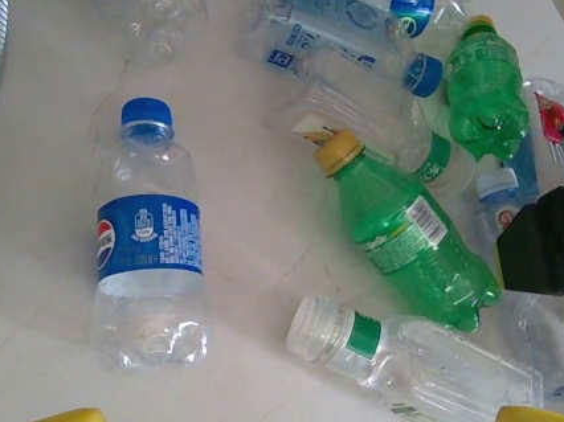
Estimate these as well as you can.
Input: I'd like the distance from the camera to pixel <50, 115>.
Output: 32.7 centimetres.
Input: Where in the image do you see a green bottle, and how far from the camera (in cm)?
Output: <411, 236>, 33.2 centimetres
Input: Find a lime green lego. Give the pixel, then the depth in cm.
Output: Lime green lego not visible.
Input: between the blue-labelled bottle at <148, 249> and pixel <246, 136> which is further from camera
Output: Pixel <246, 136>.
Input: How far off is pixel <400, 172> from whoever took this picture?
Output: 36.1 centimetres.
